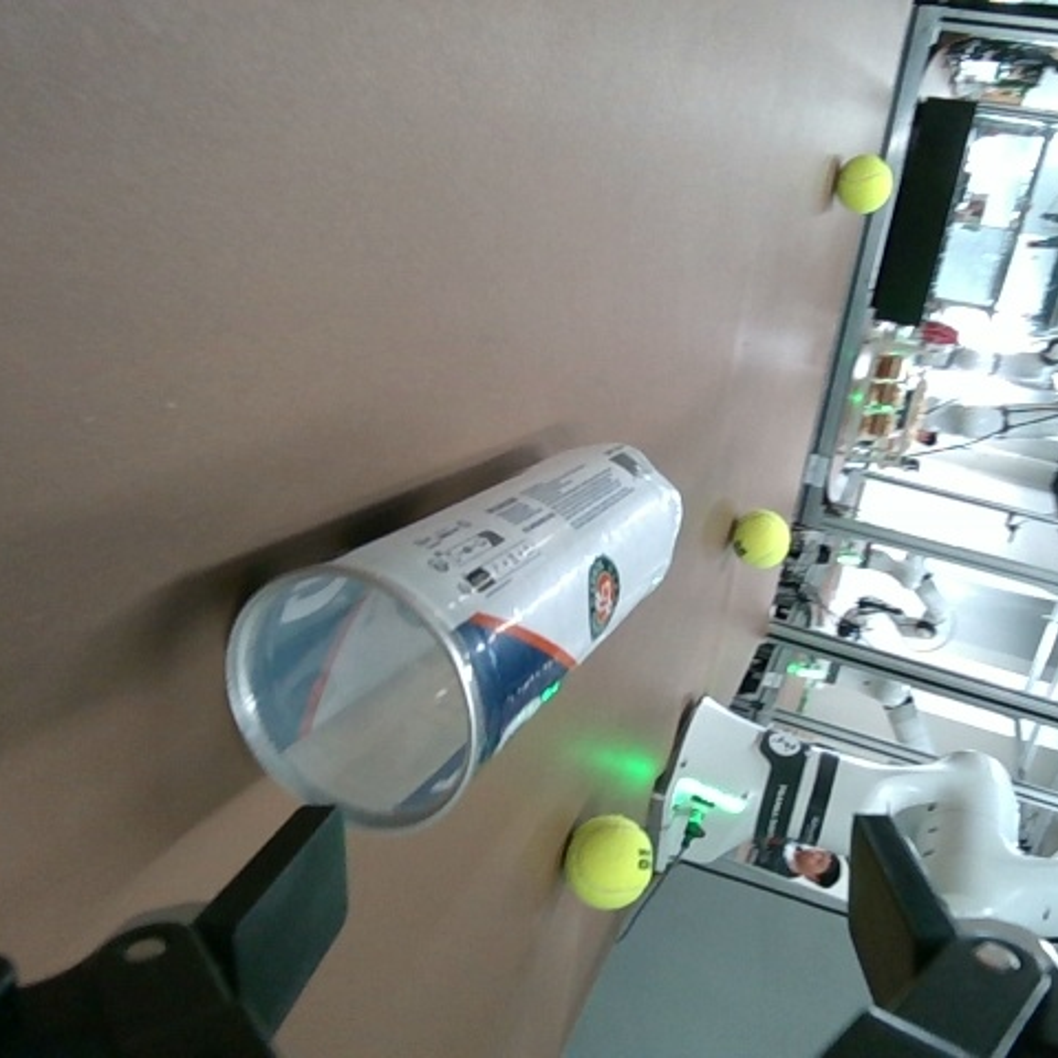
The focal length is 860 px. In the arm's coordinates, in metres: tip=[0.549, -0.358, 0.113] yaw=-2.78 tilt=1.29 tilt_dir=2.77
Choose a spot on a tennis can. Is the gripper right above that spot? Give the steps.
Tennis can: at (461, 629)
Spot straight below the gripper: (114, 684)
Offset right in the picture ≈ 0.051 m
Offset up in the picture ≈ -0.013 m (as if seen from straight overhead; perspective puts the point's pixel above the landing spot)
Picture right, in the arm's axes = (cos(yaw), sin(yaw)) = (cos(-2.78), sin(-2.78)) = (-0.935, -0.354)
Picture up, in the arm's axes = (-sin(yaw), cos(yaw)) = (0.354, -0.935)
Move = offset right × picture right + offset up × picture up = 0.051 × (-0.935, -0.354) + (-0.013) × (0.354, -0.935) = (-0.052, -0.006) m
Goal = tip + move = (0.549, -0.358) + (-0.052, -0.006) = (0.497, -0.364) m
Distance to move = √((-0.052)² + (-0.006)²) = 0.052 m
Lined up (within 0.02 m)? 0.052 ≥ 0.02, so no
